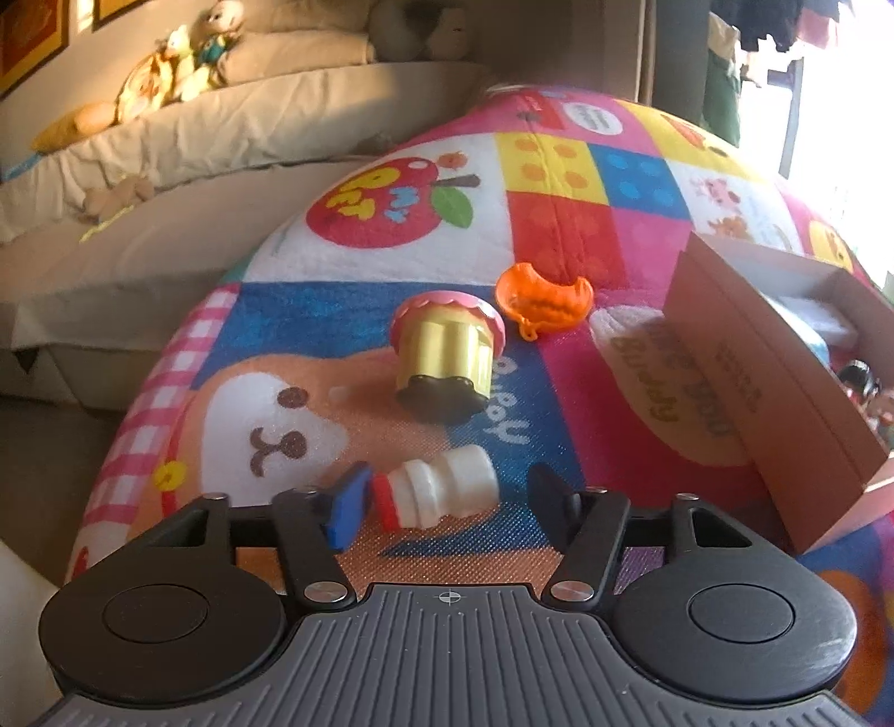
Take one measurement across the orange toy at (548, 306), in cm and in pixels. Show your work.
Real size: about 5.7 cm
Edges: (495, 293), (587, 317)
Apparent size = sqrt((587 - 495)^2 + (317 - 293)^2) = 95 px
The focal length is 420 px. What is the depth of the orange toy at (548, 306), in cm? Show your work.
Distance = focal length * real size / apparent size = 420 * 5.7 / 95 = 25.2 cm
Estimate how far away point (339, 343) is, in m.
0.237
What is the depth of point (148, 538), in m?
0.065
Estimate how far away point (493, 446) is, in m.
0.184
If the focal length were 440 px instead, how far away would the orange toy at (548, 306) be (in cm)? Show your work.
Distance = focal length * real size / apparent size = 440 * 5.7 / 95 = 26.4 cm
